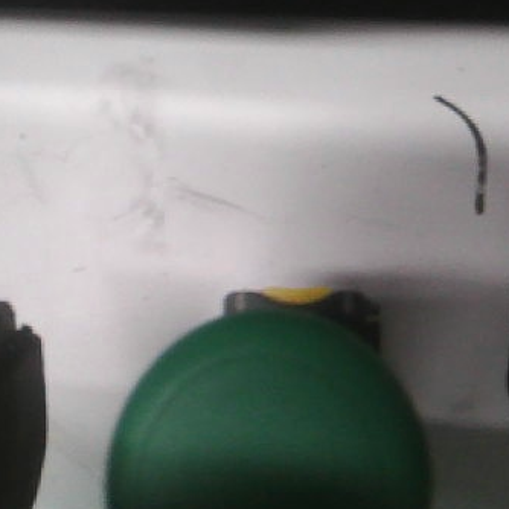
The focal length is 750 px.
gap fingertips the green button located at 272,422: 1.2 inches
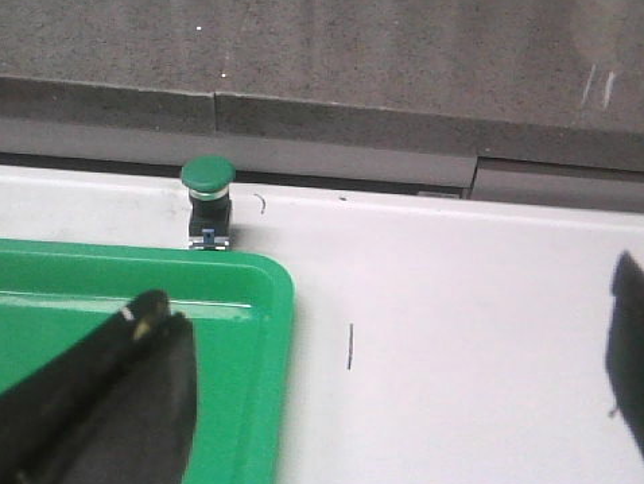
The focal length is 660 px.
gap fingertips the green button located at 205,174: 15.3 inches
